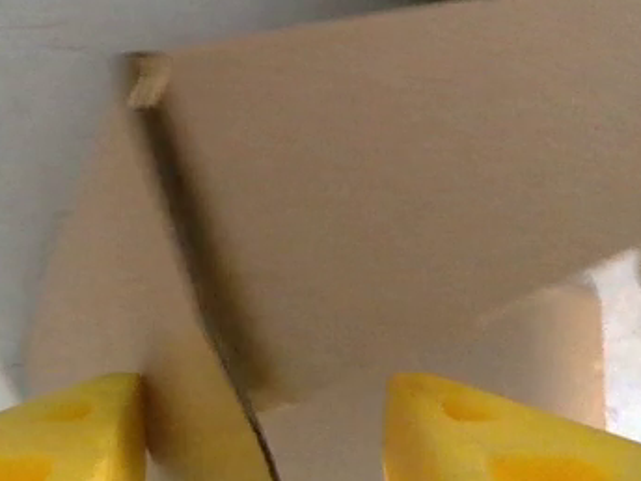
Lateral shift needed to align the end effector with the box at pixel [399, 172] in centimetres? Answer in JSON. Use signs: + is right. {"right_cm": 1.5}
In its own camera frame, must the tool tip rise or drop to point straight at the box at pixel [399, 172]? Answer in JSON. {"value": "up"}
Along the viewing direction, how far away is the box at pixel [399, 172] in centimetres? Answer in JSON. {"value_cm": 8.3}
